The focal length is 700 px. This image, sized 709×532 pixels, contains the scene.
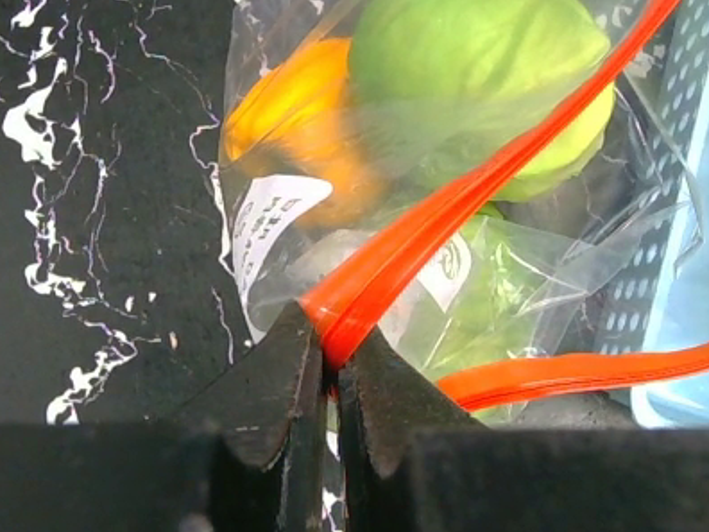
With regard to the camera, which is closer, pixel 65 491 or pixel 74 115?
pixel 65 491

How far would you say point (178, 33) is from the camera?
357 millimetres

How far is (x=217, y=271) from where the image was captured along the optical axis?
0.350 meters

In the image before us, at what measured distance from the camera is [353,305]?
11.4cm

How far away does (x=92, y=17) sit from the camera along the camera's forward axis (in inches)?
14.09

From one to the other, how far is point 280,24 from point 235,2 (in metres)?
0.028

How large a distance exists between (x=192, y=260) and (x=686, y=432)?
331 mm

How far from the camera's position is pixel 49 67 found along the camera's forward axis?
35.6 cm

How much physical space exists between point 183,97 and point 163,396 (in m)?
0.151

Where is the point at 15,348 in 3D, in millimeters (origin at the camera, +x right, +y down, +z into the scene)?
(-169, 41, 348)

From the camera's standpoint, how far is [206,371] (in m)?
0.347

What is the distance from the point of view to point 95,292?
35.0cm

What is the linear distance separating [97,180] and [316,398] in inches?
11.59

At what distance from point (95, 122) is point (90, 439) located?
353 mm

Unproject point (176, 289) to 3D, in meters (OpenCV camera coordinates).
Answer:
(-0.089, 0.011, 0.350)

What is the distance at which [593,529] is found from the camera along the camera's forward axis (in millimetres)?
32

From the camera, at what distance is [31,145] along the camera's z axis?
35.4 centimetres

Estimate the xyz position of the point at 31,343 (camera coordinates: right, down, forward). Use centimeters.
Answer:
(-16.1, 3.8, 34.8)

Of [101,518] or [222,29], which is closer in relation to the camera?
[101,518]

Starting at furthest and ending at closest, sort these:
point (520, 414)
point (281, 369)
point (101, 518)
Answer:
1. point (520, 414)
2. point (281, 369)
3. point (101, 518)

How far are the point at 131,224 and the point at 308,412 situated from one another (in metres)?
0.289

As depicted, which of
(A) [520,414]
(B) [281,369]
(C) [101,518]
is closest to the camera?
(C) [101,518]

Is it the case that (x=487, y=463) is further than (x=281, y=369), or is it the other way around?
(x=281, y=369)
